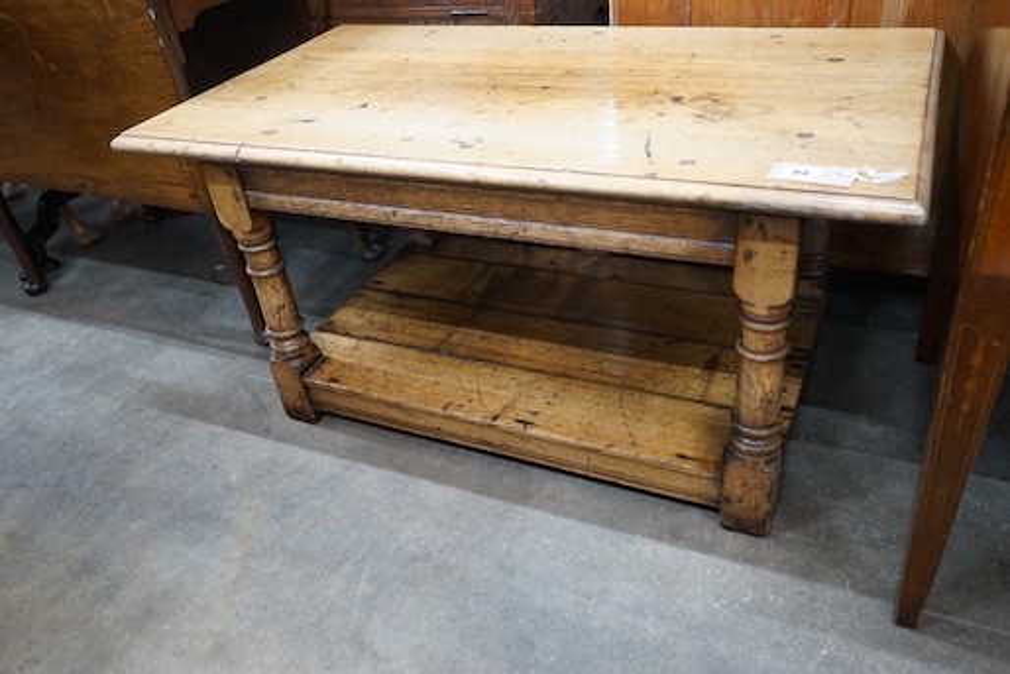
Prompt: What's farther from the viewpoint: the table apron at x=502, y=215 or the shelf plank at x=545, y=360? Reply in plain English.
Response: Of the two, the table apron at x=502, y=215 and the shelf plank at x=545, y=360, the farther is the shelf plank.

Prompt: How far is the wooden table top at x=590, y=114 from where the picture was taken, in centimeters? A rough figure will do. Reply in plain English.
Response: The depth of the wooden table top at x=590, y=114 is 153 cm.

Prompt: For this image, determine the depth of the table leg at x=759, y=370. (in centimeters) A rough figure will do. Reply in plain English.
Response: From the lens, the table leg at x=759, y=370 is about 148 cm away.

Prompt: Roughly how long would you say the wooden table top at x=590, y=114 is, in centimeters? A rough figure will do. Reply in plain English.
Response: End to end, the wooden table top at x=590, y=114 spans about 105 cm.

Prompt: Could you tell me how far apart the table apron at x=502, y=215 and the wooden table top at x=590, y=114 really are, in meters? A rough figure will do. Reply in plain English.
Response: The wooden table top at x=590, y=114 lies at a distance from the table apron at x=502, y=215 of about 0.18 m.

